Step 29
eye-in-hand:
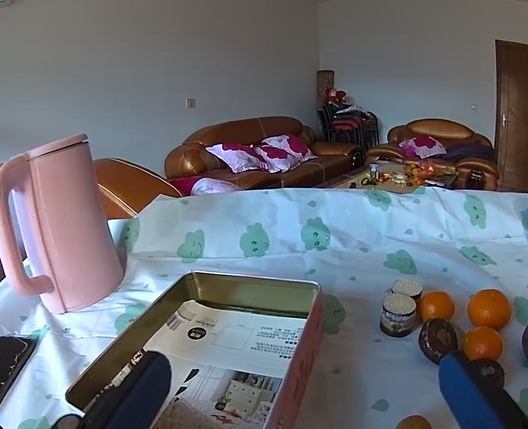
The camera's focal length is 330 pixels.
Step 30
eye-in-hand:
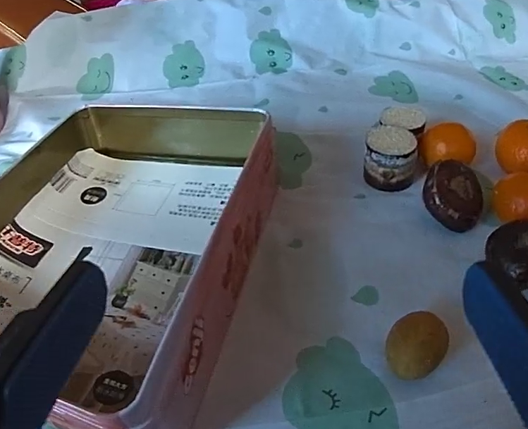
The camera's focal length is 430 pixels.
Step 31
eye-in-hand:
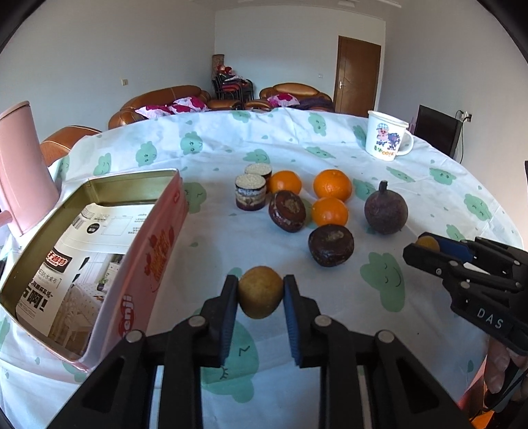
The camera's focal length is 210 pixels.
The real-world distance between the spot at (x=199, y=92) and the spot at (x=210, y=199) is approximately 12.2 feet.
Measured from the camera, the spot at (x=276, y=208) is 0.6 feet away.
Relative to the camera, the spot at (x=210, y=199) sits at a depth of 0.8 feet.
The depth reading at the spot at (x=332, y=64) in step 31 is 10.7 feet.
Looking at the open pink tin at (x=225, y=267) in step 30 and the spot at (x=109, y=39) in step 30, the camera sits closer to the open pink tin at (x=225, y=267) in step 30.
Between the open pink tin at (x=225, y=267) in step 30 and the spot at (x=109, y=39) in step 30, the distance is 1.1 feet.
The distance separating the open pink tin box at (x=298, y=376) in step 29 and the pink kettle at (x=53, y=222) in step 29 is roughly 1.1 feet.
